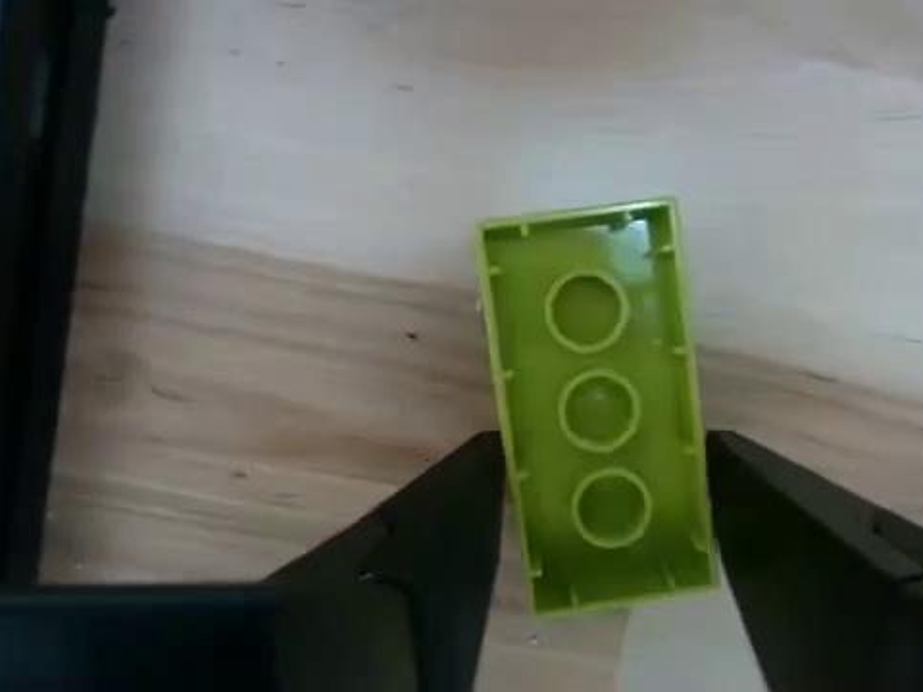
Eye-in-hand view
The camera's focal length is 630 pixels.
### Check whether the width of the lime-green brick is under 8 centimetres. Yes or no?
yes

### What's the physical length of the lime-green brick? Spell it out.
six centimetres

